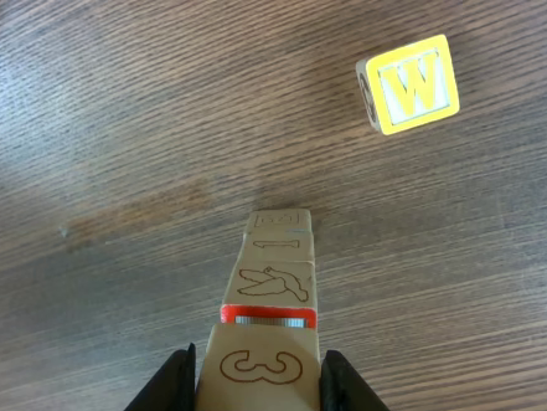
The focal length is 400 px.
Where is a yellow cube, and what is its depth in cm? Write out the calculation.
Pixel: (406, 76)
Edges: (398, 48), (421, 123)
Apparent size = √((421 − 398)² + (123 − 48)²) = 78 px
Actual size ≈ 2.9 cm
Depth = focal length × actual size ÷ apparent size = 400 × 2.9 ÷ 78 = 14.9 cm
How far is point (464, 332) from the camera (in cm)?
22.1
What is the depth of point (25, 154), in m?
0.210
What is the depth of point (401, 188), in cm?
19.6
